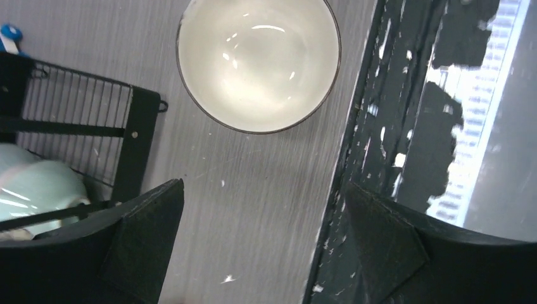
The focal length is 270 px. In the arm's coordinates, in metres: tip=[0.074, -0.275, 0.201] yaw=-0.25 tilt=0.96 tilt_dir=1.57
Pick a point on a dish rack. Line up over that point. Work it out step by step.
Dish rack: pixel (79, 116)
Where the gripper would land: (317, 175)
Error right in the image ≈ -0.393 m
Error up in the image ≈ 0.094 m
Image right, in the arm's axes = (cos(yaw), sin(yaw)) = (cos(-0.25), sin(-0.25)) = (0.969, -0.247)
Image up, in the arm's axes = (-sin(yaw), cos(yaw)) = (0.247, 0.969)
Move = error right × image right + error up × image up = -0.393 × (0.969, -0.247) + 0.094 × (0.247, 0.969) = (-0.358, 0.188) m
Goal = tip + move = (0.074, -0.275) + (-0.358, 0.188) = (-0.284, -0.087) m
Distance to move = √((-0.358)² + 0.188²) = 0.404 m
Lined up before the move (within 0.02 m)? 0.404 ≥ 0.02, so no
